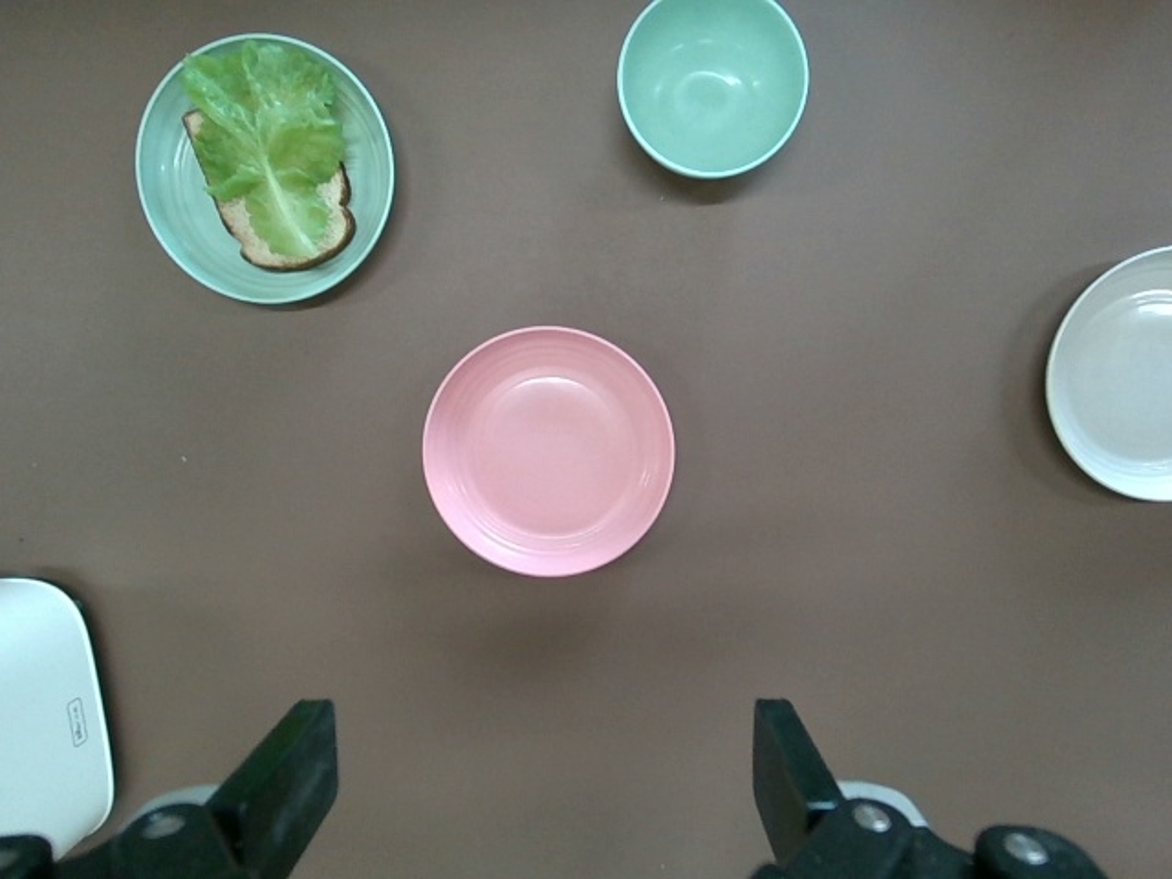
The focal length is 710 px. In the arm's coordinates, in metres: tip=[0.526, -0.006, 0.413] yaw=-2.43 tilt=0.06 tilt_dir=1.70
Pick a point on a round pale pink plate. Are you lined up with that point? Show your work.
Round pale pink plate: at (546, 434)
Where the gripper would land: (595, 455)
Gap right in the picture ≈ -0.040 m
Gap up in the picture ≈ 0.017 m
Picture right, in the arm's axes = (cos(yaw), sin(yaw)) = (cos(-2.43), sin(-2.43)) = (-0.757, -0.653)
Picture up, in the arm's axes = (-sin(yaw), cos(yaw)) = (0.653, -0.757)
Move = gap right × picture right + gap up × picture up = -0.040 × (-0.757, -0.653) + 0.017 × (0.653, -0.757) = (0.041, 0.013) m
Target = tip + move = (0.526, -0.006) + (0.041, 0.013) = (0.567, 0.007) m
Length of the move = √(0.041² + 0.013²) = 0.043 m
Lined up (within 0.02 m)? 0.043 ≥ 0.02, so no
